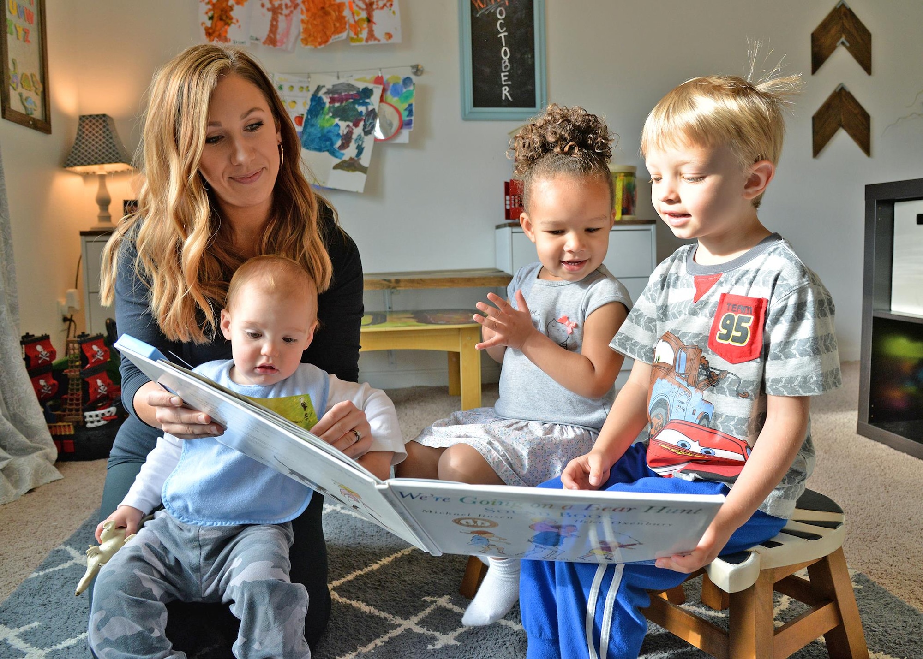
- Of the blue bib and the table lamp, which lies nearer to the camera?
- It's the blue bib.
- Is the pirate ship toy more in the foreground than the spot at (204, 152)? Return a boolean.
- false
- Hey, which is nearer the camera, the spot at (4, 60) or the spot at (165, 465)?
- Going with the spot at (165, 465).
